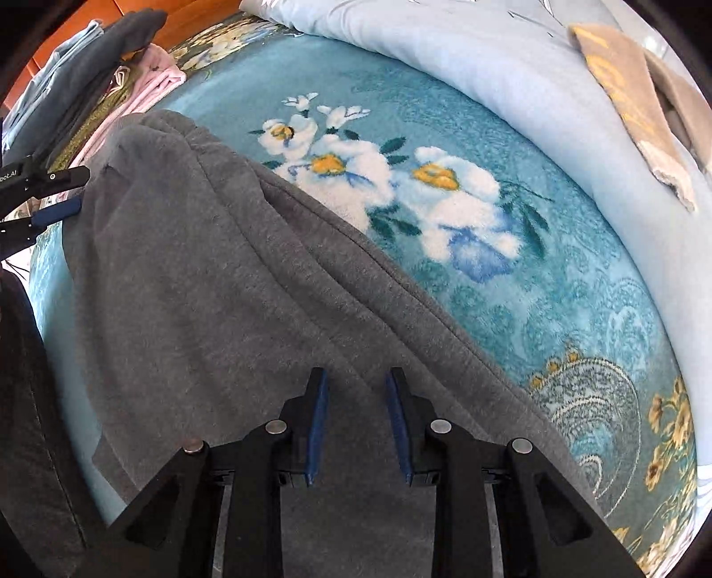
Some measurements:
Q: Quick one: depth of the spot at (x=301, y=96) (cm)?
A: about 20.0 cm
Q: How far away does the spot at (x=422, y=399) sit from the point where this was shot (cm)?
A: about 9.2 cm
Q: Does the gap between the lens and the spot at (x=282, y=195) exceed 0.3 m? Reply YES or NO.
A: NO
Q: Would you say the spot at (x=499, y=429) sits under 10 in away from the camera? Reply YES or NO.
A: YES
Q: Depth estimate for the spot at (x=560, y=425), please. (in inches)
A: about 4.3 in
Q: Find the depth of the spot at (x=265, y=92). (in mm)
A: about 209 mm
